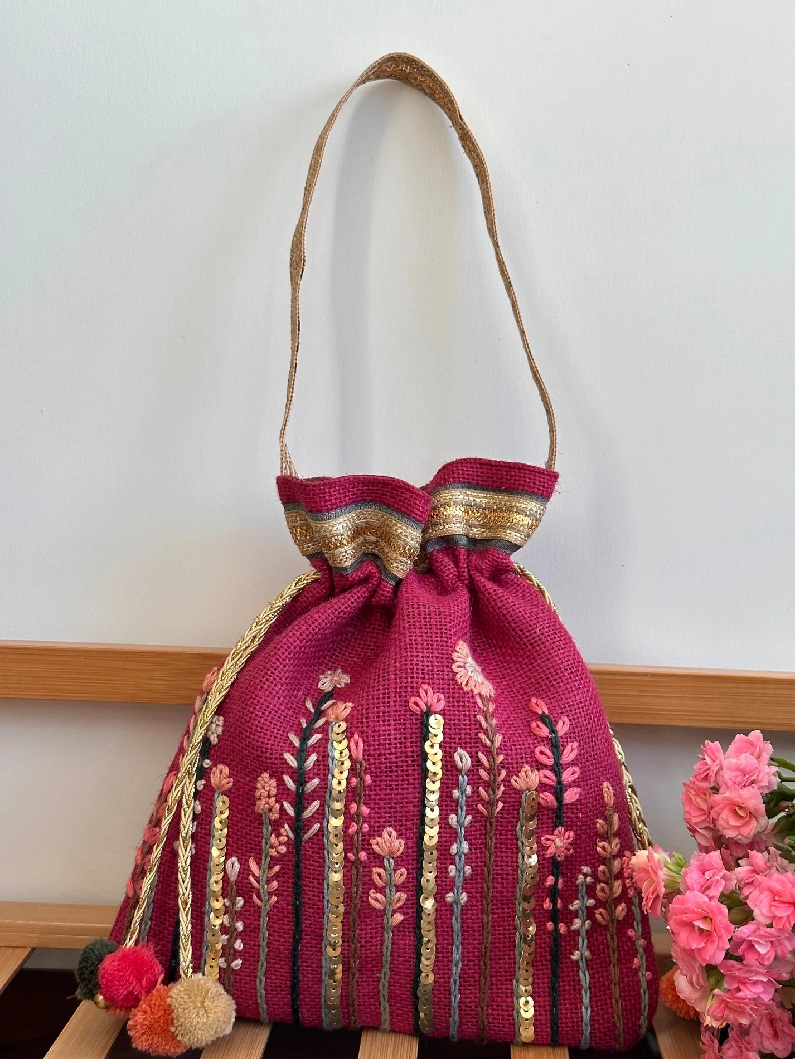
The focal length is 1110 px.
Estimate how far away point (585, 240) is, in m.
0.553
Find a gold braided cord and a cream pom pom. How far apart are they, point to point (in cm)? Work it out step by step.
Gold braided cord: at (191, 764), depth ≈ 48.5 cm
Cream pom pom: at (200, 1010), depth ≈ 44.4 cm
Difference across the image ≈ 9.1 cm
Depth difference = 48.5 - 44.4 = 4.1 cm
Distance = √(difference across the image² + depth difference²) = √(9.1² + 4.1²) = 10.0 cm
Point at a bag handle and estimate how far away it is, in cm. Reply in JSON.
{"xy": [476, 157], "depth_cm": 53.1}
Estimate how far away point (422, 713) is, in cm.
47.1
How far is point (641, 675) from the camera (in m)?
0.550
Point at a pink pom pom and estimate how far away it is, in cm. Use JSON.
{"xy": [129, 975], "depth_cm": 45.1}
